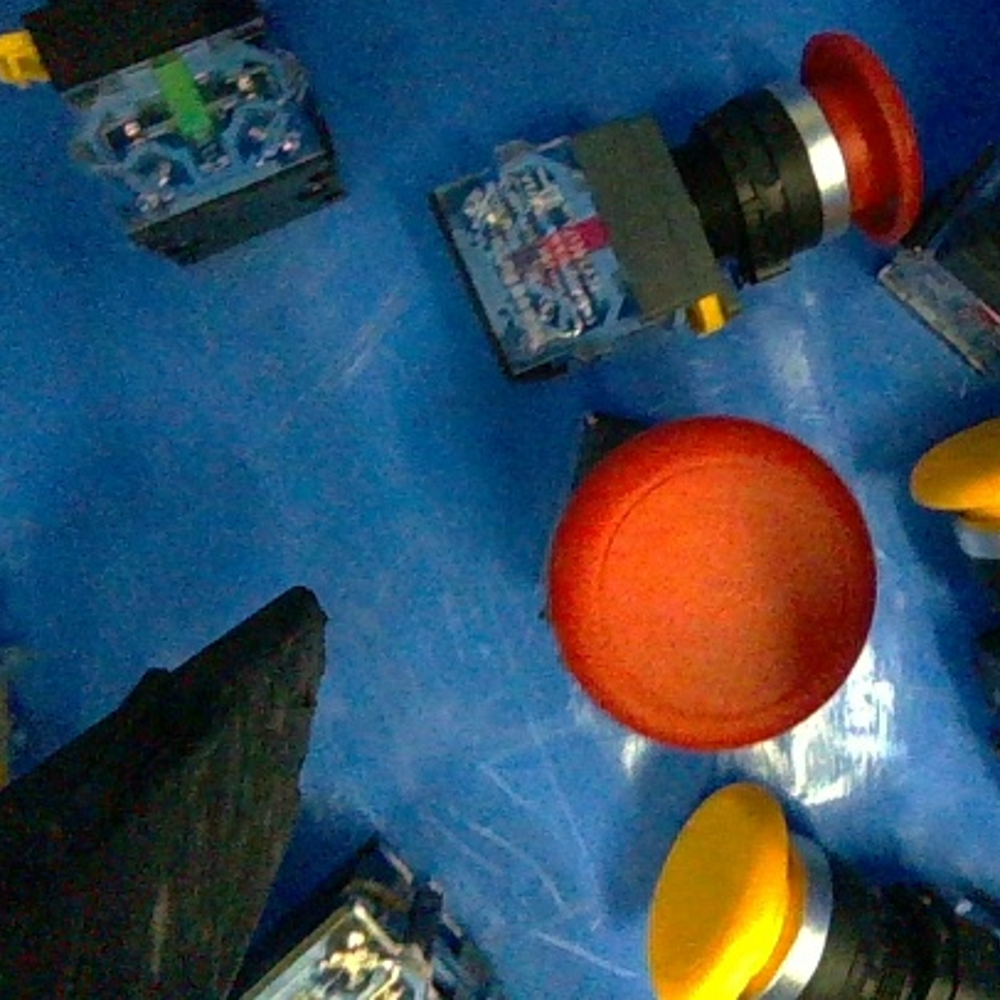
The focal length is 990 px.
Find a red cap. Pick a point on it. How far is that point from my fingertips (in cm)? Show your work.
Where the fingertips would meet: at (717, 630), depth ~ 10.2 cm
Red cap: at (710, 562), depth ~ 11.1 cm
Forward = object depth - fingertip depth = 11.1 - 10.2 = 0.9 cm
Right of the fingertips ~ 0.0 cm
Down from the fingertips ~ -0.6 cm
Total distance = sqrt(forward**2 + right**2 + down**2) = sqrt(0.9**2 + 0.0**2 + (-0.6)**2) = 1.1 cm
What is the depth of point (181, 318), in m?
0.17
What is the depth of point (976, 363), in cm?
19.2
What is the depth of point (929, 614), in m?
0.19
